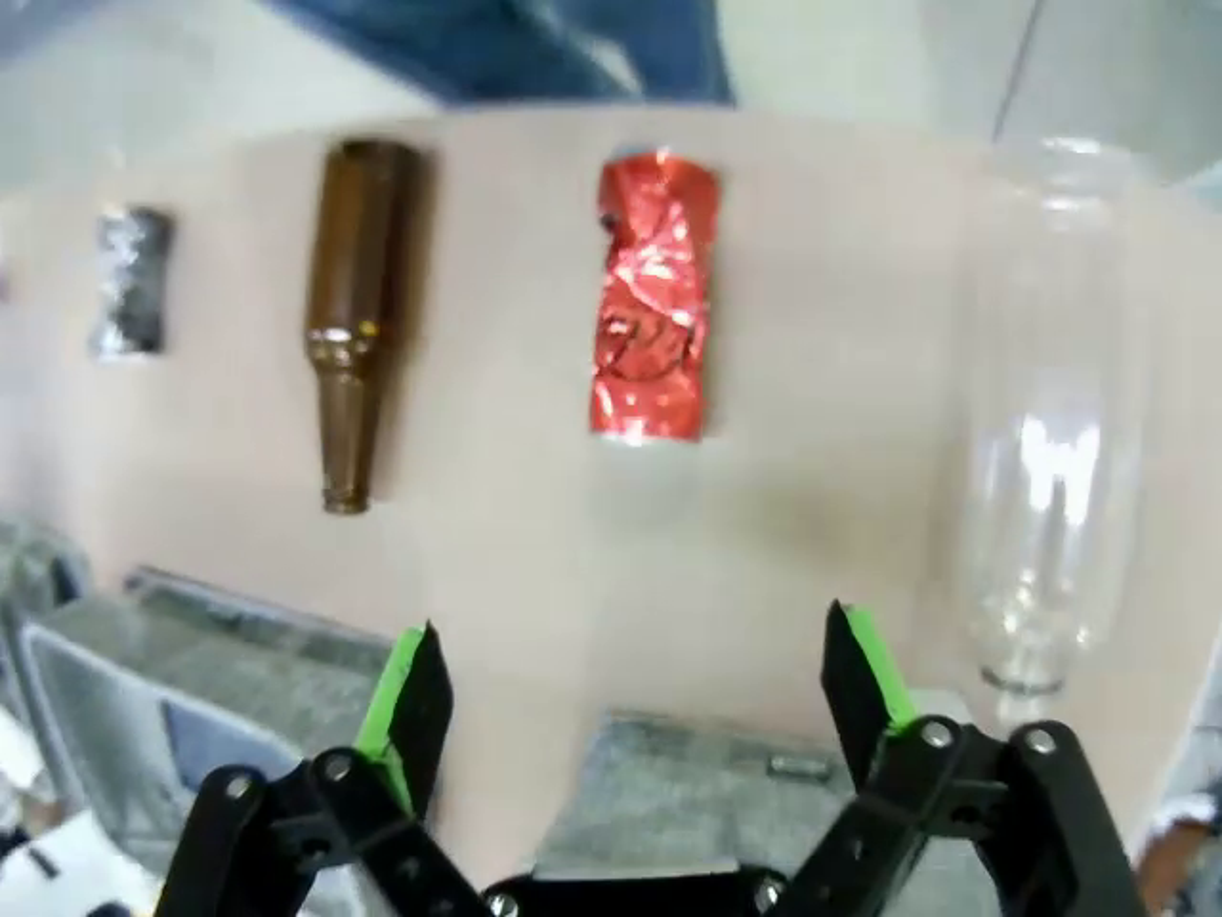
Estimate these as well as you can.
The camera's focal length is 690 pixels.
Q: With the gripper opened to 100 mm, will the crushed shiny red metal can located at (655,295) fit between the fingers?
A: Yes
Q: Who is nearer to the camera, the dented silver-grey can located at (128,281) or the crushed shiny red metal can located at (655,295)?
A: crushed shiny red metal can
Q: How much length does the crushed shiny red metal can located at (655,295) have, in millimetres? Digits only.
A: 121
